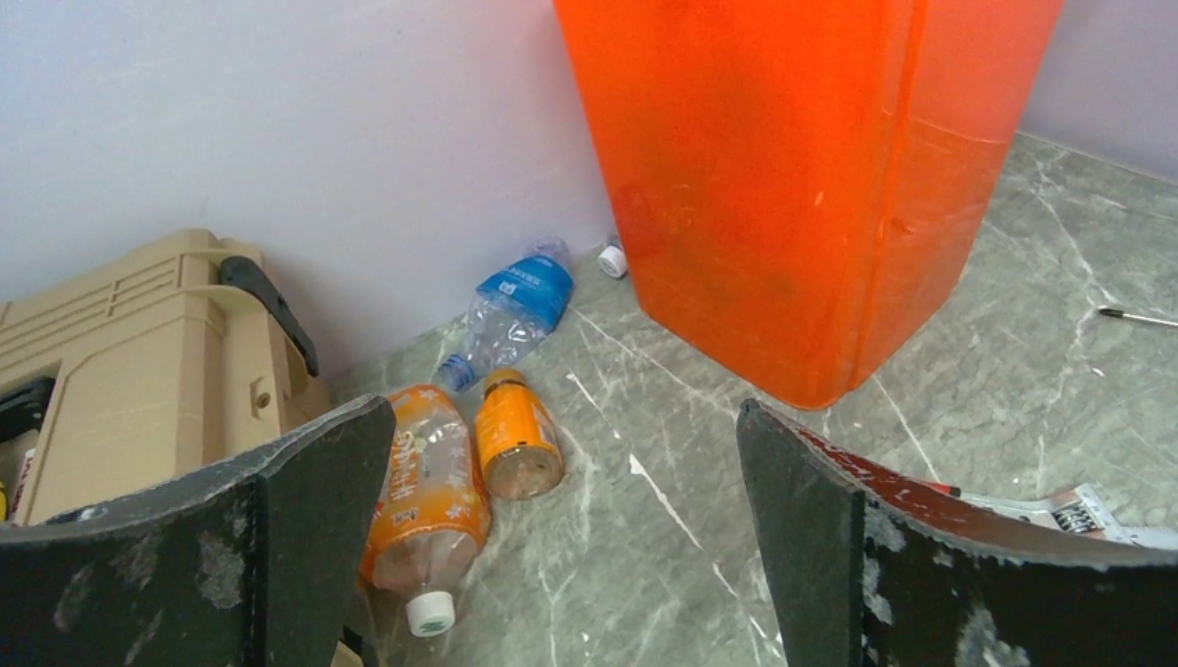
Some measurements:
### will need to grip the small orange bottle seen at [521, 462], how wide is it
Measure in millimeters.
61mm, roughly.

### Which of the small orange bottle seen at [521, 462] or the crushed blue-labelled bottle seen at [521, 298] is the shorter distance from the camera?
Looks like the small orange bottle.

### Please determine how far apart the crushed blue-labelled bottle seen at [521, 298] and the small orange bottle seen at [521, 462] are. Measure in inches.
Roughly 8.0in.

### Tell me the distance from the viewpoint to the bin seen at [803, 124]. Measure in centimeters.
That's 31.3cm.

